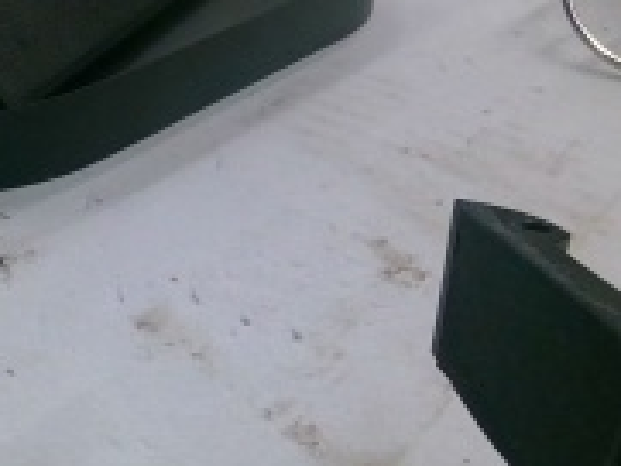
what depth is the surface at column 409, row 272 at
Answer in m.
Approx. 0.228 m
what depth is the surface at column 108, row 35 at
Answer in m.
Approx. 0.307 m
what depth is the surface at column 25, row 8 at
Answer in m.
Approx. 0.274 m
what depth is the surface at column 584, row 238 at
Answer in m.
Approx. 0.250 m
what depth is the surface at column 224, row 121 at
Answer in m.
Approx. 0.286 m
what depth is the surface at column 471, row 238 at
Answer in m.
Approx. 0.108 m
